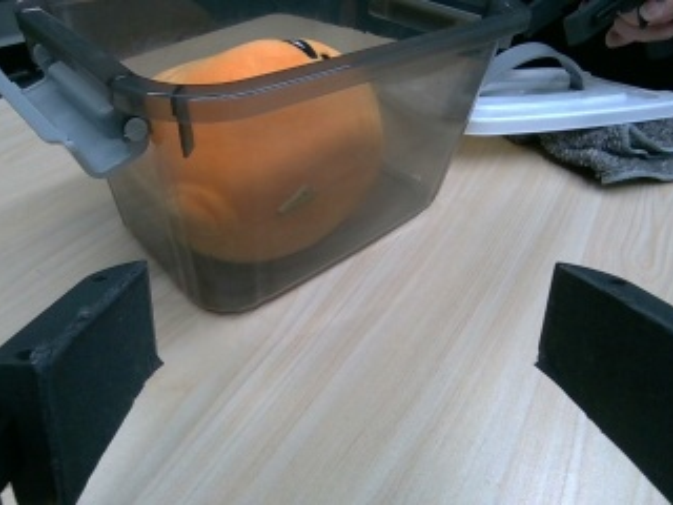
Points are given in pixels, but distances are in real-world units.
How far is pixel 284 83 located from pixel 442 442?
0.526 ft

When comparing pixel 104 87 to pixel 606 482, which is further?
pixel 606 482

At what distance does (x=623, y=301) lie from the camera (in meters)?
0.078

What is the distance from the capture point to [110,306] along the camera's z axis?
72mm

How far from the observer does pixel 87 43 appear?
0.557 feet

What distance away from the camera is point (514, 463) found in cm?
19.6

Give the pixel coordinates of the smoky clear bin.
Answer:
(324, 127)

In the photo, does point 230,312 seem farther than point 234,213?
Yes

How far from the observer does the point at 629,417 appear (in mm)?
77

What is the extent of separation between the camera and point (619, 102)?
398 millimetres

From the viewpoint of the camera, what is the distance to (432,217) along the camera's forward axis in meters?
0.321

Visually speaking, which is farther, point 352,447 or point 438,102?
point 438,102

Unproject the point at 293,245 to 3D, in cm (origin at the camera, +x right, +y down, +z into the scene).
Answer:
(-2.3, -0.4, 23.5)

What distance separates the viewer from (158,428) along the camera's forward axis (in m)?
0.191

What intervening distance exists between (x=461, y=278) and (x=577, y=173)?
178mm

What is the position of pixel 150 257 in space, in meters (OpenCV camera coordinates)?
(-0.112, 0.003, 0.268)

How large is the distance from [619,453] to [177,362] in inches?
7.96

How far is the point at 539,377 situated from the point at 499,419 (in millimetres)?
35
